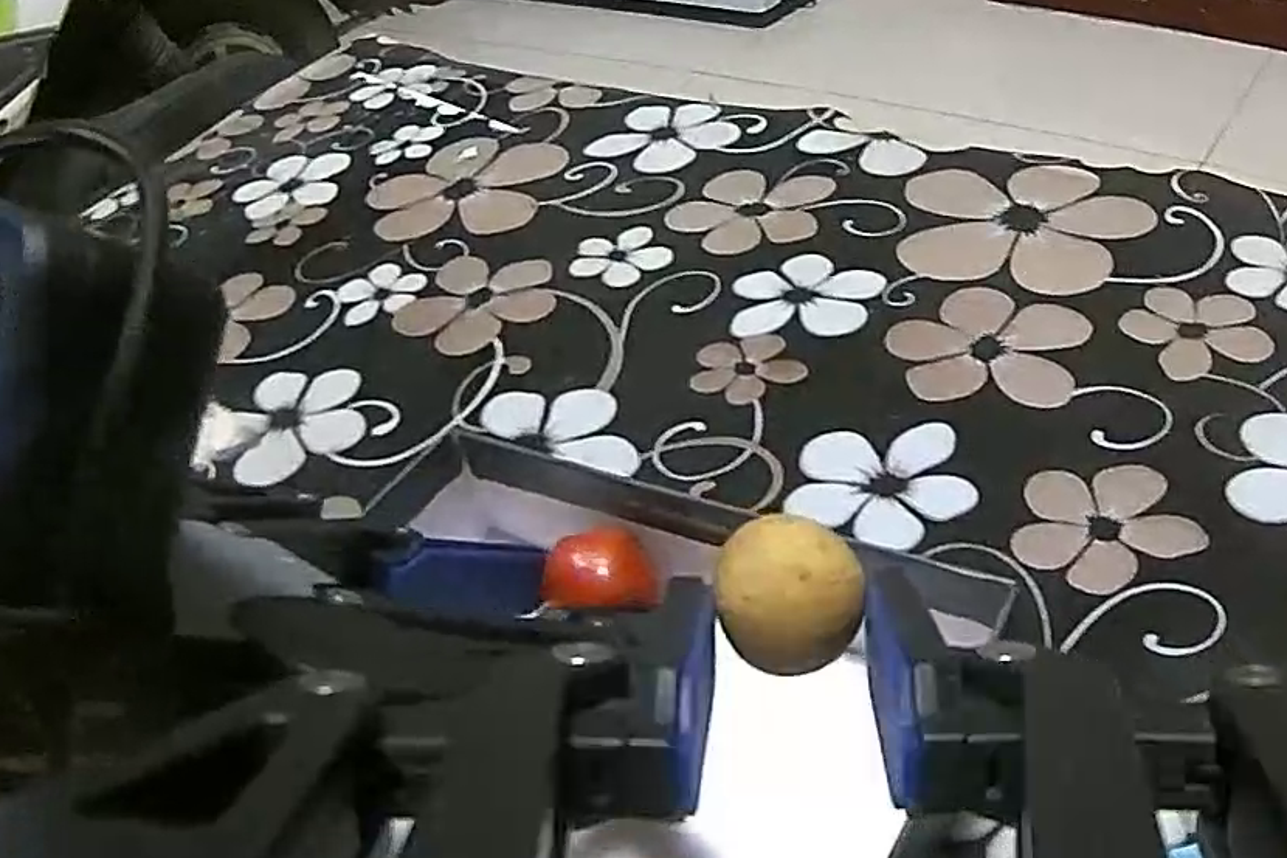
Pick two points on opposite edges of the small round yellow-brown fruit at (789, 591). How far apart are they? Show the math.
Physical size ≈ 2.1 cm
Edge pixels: (789, 515), (789, 674)
Size in pixels = 674 - 515 = 159 px
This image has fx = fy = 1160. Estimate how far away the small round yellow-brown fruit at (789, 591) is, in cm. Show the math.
Depth = focal length · physical size / size in pixels = 1160 · 2.1 / 159 = 15.3 cm
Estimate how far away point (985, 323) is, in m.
0.416
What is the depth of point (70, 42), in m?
1.038
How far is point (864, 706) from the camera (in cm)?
28.3
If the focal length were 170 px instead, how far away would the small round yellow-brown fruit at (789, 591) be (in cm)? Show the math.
Depth = focal length · physical size / size in pixels = 170 · 2.1 / 159 = 2.2 cm
